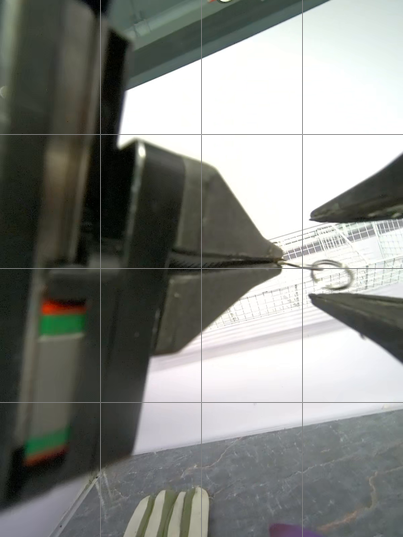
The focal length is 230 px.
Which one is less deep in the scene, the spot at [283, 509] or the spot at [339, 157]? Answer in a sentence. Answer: Looking at the spot at [283, 509] and the spot at [339, 157], what sits nearer the lens is the spot at [283, 509].
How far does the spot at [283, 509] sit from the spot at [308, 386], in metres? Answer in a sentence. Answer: The distance from the spot at [308, 386] to the spot at [283, 509] is 0.236m.
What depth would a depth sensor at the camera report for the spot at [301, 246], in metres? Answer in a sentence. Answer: The z-distance from the camera to the spot at [301, 246] is 0.516m.
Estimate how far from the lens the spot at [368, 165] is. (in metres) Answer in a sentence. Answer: As far as I can tell, the spot at [368, 165] is 0.509m from the camera.
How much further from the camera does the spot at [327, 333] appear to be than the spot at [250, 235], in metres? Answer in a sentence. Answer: In this image, the spot at [327, 333] is behind the spot at [250, 235] by roughly 0.471m.
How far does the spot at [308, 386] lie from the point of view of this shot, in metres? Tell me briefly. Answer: The camera depth at the spot at [308, 386] is 0.537m.
